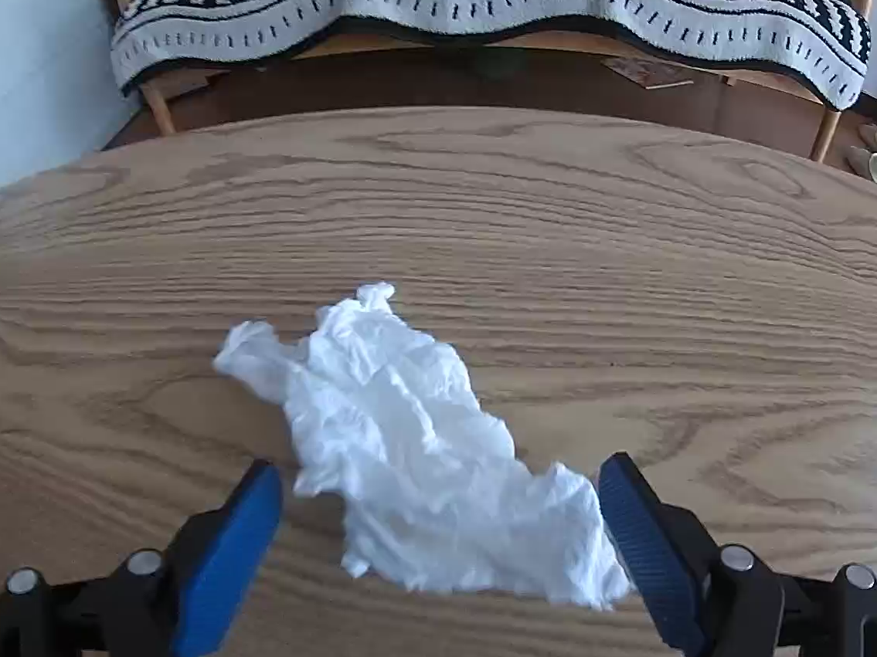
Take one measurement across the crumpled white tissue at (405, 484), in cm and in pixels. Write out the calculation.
True size ≈ 5.1 cm
Edges: (344, 547), (481, 408)
Size in pixels = √((481 - 344)² + (547 - 408)²) = 195 px
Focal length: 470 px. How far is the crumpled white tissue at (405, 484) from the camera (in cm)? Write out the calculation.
Depth = focal length · true size / size in pixels = 470 · 5.1 / 195 = 12.3 cm
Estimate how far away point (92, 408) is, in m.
0.15
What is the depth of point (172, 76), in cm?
80.0
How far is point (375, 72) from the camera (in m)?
1.26
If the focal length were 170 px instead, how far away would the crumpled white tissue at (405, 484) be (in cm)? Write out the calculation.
Depth = focal length · true size / size in pixels = 170 · 5.1 / 195 = 4.4 cm
